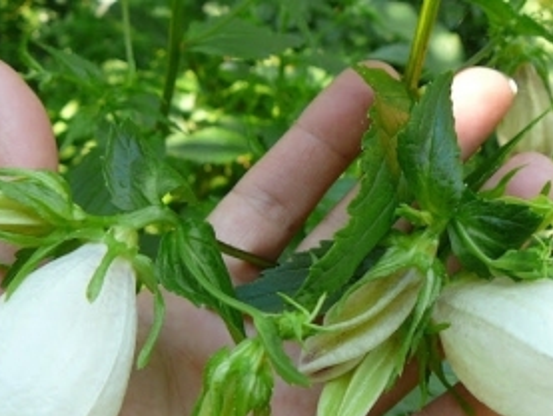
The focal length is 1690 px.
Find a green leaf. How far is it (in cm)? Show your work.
Location: (366, 199)
Edge pixels: (312, 305), (402, 87)
Size in pixels = sqrt((402 - 312)**2 + (305 - 87)**2) = 236 px
Real size ~ 3.8 cm
Distance from the camera = focal length * real size / size in pixels = 1690 * 3.8 / 236 = 27.2 cm
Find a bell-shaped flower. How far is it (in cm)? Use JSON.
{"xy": [22, 401], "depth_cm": 25.9}
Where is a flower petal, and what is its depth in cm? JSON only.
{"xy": [76, 413], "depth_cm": 26.2}
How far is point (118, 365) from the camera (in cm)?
26.8
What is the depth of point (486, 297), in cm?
27.6
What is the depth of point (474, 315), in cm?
27.6
